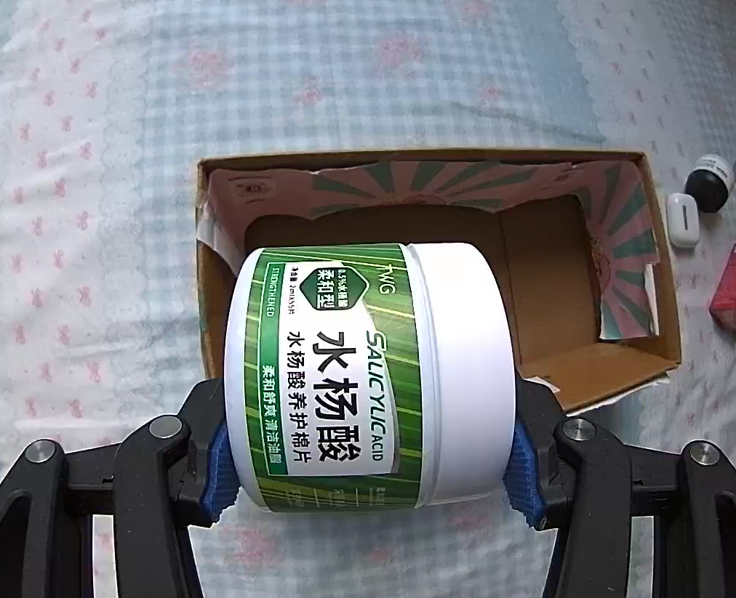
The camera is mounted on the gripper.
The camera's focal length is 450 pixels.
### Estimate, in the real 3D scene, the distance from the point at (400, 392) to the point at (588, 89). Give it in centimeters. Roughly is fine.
Approximately 44cm.

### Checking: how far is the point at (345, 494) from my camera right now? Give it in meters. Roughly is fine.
The camera is 0.08m from the point at (345, 494).

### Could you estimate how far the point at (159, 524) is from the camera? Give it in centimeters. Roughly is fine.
The point at (159, 524) sits about 6cm away.

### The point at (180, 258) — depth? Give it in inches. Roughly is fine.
Maybe 13in.

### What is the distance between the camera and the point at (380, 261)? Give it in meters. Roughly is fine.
I'd say 0.09m.

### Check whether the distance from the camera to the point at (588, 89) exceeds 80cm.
no

